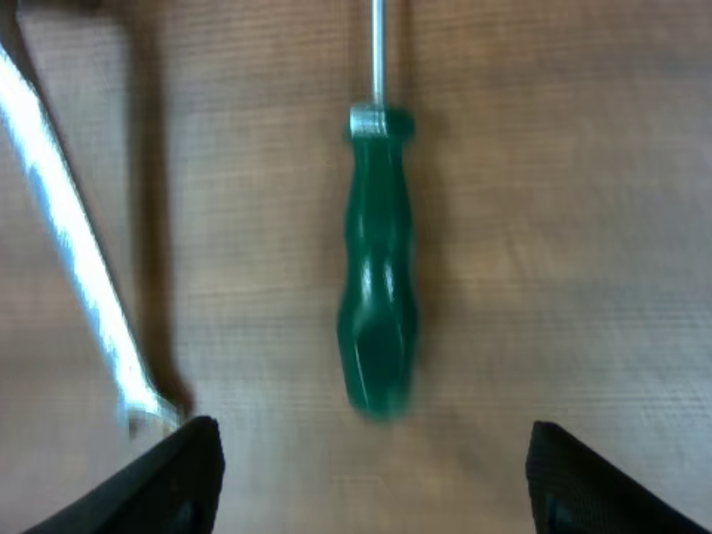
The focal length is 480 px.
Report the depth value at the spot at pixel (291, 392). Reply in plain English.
The spot at pixel (291, 392) sits about 0.135m away.

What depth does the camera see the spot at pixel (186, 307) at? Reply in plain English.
Close to 0.131m.

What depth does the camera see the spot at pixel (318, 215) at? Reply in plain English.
The spot at pixel (318, 215) sits about 0.119m away.

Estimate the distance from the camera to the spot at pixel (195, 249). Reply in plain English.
I'd say 0.126m.

